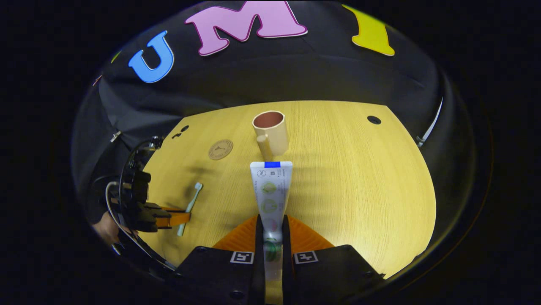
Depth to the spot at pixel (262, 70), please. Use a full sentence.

From where the picture was taken, the spot at pixel (262, 70) is about 391 millimetres away.

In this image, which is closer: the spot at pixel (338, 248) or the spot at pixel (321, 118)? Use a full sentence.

Of the two, the spot at pixel (338, 248) and the spot at pixel (321, 118), the one nearest the camera is the spot at pixel (338, 248).

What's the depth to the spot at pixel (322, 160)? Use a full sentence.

The spot at pixel (322, 160) has a depth from the camera of 309 millimetres.

